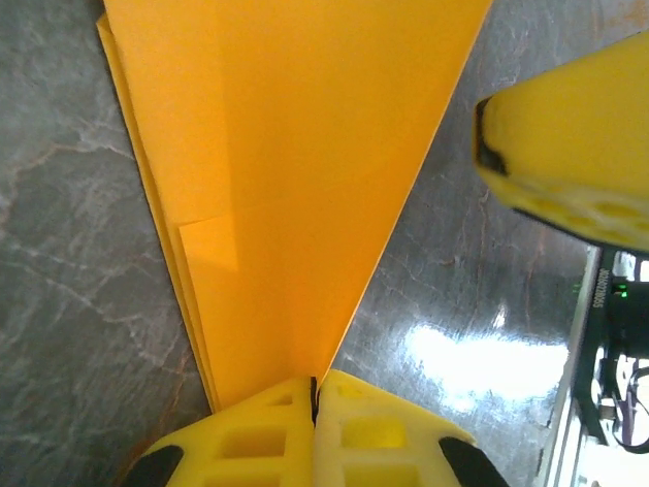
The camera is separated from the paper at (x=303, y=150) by 10.1 centimeters.
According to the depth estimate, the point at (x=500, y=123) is 8.1 centimeters from the camera.
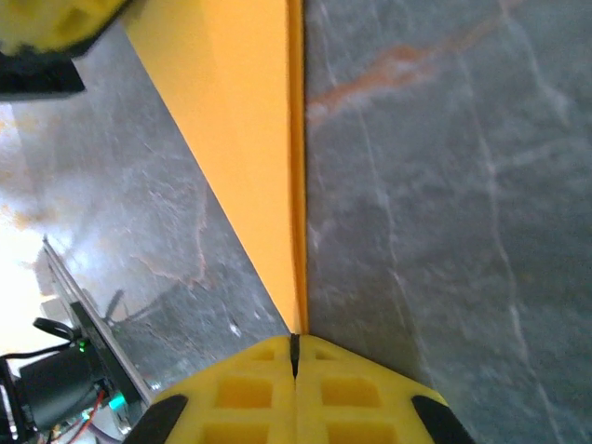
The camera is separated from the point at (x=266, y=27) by 7.2 centimeters.
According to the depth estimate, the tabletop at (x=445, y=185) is 5.5 centimeters from the camera.
